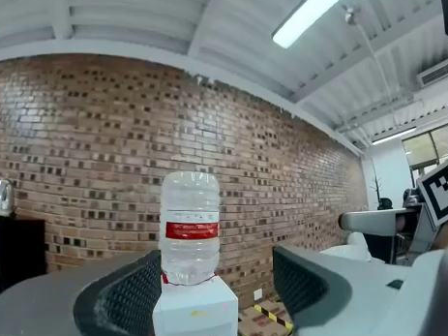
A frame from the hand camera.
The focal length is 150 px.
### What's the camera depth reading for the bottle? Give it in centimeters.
46.1

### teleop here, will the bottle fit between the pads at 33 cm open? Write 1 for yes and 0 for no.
1

